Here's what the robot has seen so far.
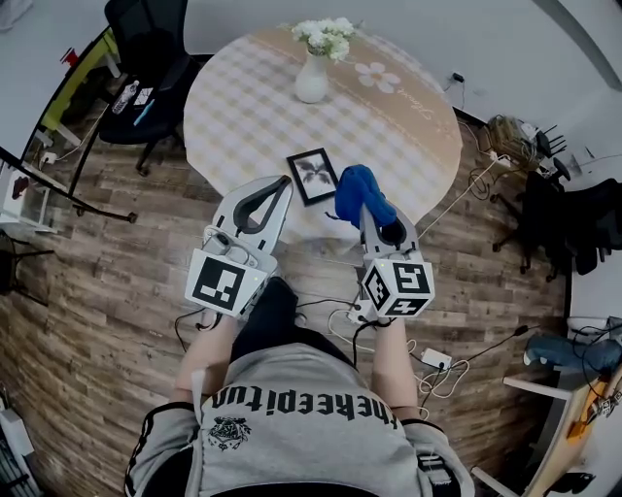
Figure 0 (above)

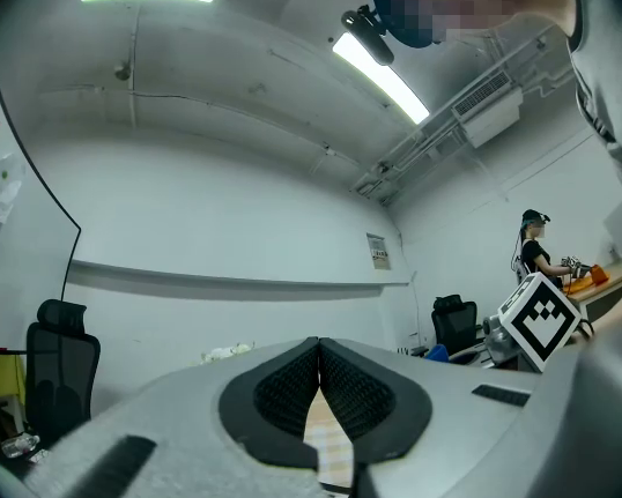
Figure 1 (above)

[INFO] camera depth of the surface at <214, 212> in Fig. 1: 1.40 m
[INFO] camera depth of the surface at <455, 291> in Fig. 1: 1.94 m
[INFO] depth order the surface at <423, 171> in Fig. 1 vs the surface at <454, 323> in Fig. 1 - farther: The surface at <423, 171> in Fig. 1
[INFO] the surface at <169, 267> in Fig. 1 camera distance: 1.06 m
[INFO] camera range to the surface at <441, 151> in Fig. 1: 2.19 m
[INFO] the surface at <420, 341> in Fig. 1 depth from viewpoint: 2.17 m
